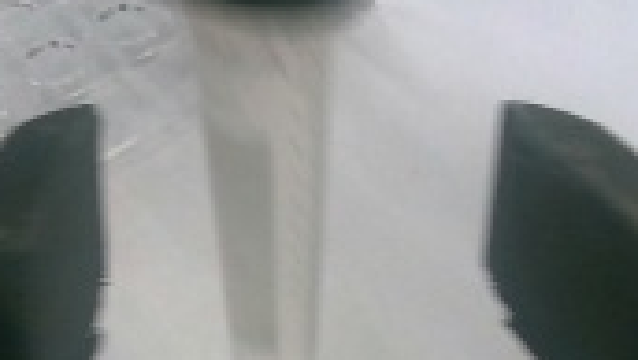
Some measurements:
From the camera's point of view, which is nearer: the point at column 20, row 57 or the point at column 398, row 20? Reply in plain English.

Out of the point at column 20, row 57 and the point at column 398, row 20, closest to the camera is the point at column 20, row 57.

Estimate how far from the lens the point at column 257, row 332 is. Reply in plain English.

The point at column 257, row 332 lies at roughly 20.0 cm from the camera.

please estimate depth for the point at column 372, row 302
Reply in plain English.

In this image, the depth of the point at column 372, row 302 is roughly 20.7 cm.

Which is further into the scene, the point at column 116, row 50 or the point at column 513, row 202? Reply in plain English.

Of the point at column 116, row 50 and the point at column 513, row 202, the camera is farther from the point at column 116, row 50.

